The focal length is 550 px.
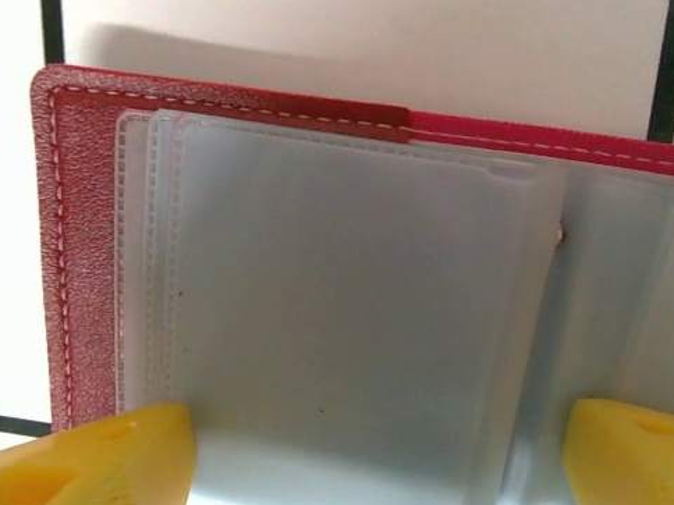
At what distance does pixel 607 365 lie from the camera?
8.2cm

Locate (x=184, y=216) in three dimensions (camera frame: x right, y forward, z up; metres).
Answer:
(-0.023, 0.085, 0.006)

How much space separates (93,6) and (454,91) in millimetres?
61

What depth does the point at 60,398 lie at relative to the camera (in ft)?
0.334

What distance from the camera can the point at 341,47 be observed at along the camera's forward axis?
85 millimetres

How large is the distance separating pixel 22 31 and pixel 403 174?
0.232 feet

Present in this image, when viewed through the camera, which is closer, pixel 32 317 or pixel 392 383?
pixel 392 383

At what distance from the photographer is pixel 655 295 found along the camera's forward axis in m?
0.078

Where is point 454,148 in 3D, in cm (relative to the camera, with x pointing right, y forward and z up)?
(1.7, 7.8, 1.5)

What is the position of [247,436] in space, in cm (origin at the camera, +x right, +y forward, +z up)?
(-1.5, 9.4, -3.1)

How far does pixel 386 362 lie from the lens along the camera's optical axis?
86mm

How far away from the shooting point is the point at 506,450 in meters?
0.088

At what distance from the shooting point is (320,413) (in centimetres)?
9.1

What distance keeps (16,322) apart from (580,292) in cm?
10.3

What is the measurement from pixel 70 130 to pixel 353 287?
0.050 m

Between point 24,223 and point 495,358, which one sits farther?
point 24,223

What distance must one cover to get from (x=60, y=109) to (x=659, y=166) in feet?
0.296

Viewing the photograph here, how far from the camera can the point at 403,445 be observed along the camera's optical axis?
9.0 centimetres

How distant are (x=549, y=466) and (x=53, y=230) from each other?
0.089 metres

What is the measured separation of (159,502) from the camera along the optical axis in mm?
83

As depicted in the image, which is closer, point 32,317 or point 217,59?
point 217,59
